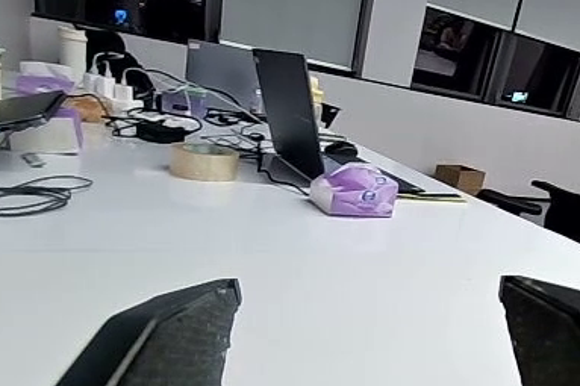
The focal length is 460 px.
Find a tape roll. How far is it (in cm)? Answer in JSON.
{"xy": [208, 162], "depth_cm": 75.9}
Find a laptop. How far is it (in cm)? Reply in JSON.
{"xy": [282, 71], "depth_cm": 87.9}
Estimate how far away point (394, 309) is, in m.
0.449
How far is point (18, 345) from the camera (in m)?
0.302
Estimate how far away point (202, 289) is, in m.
0.087
